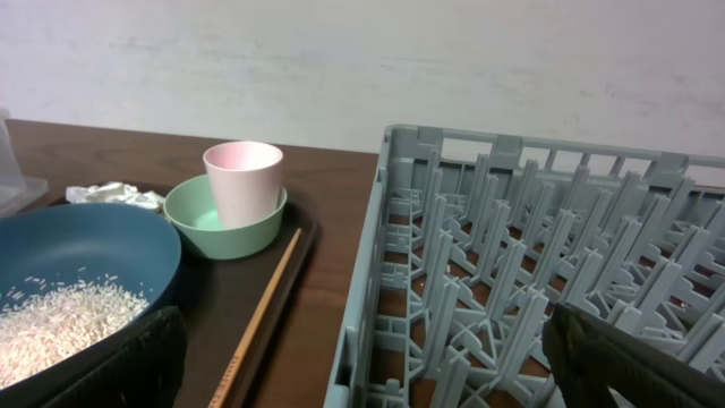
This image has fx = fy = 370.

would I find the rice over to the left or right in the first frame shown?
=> left
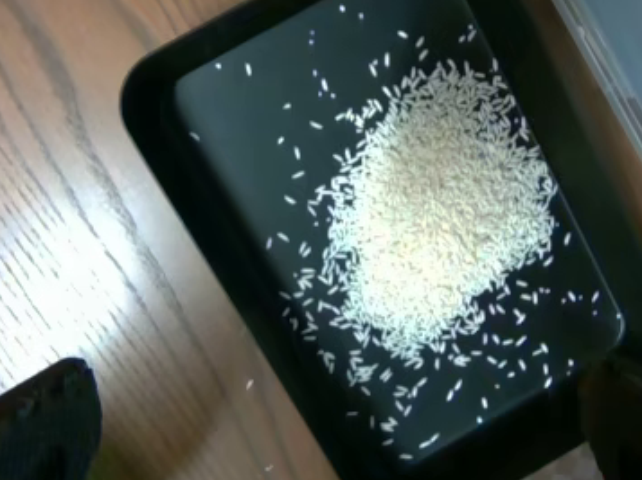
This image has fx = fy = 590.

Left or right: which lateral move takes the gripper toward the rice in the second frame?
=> right
